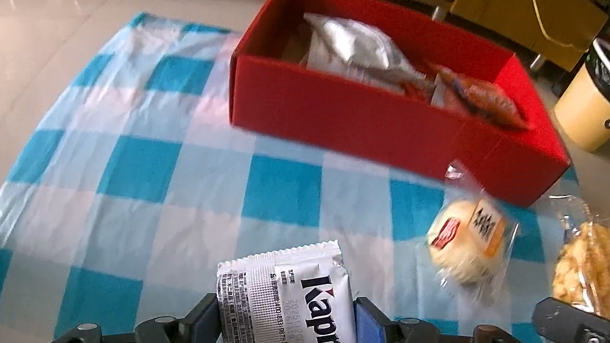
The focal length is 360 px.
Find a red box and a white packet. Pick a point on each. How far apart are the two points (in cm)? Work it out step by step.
Red box: at (276, 97), depth ≈ 24.4 cm
White packet: at (289, 336), depth ≈ 13.6 cm
Gap across the image ≈ 13.4 cm
Depth gap = 24.4 − 13.6 = 10.8 cm
Straight-line distance = √(gap across the image² + depth gap²) = √(13.4² + 10.8²) = 17.2 cm
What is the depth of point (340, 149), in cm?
27.7
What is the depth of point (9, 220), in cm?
21.5
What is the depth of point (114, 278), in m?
0.21
